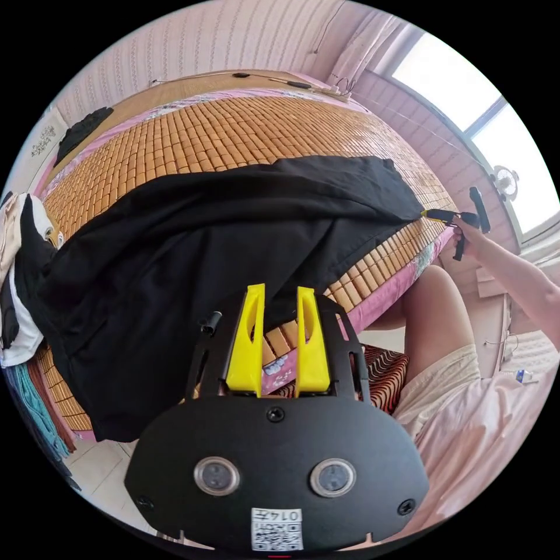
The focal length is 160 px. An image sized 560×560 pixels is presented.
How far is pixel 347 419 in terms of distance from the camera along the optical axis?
43 millimetres

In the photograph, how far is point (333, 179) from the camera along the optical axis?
0.30m

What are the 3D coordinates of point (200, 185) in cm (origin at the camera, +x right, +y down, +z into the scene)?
(-12.6, -15.4, 20.6)

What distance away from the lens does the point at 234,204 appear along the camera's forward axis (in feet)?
0.74

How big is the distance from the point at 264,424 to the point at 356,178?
1.489 ft

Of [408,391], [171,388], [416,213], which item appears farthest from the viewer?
[416,213]

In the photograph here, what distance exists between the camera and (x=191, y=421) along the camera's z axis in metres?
0.04

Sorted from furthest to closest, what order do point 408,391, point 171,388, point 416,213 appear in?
point 416,213 > point 408,391 > point 171,388

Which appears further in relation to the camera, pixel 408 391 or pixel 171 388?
pixel 408 391

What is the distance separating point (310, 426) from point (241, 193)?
28.1 cm

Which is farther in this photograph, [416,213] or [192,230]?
[416,213]

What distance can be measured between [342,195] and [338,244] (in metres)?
0.11

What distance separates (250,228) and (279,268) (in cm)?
7.6

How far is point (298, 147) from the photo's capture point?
1.113ft

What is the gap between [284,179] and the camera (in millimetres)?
245

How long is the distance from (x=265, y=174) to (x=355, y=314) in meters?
0.28

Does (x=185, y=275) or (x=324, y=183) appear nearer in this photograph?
(x=185, y=275)

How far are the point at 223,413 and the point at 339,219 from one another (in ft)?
1.02

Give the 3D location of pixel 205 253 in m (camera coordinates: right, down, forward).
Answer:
(-0.106, -0.044, 0.206)

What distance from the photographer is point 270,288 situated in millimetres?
216

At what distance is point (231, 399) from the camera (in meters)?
0.05

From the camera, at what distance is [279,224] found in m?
0.25

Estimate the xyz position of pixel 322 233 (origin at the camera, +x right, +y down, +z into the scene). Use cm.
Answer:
(6.6, -8.7, 26.0)
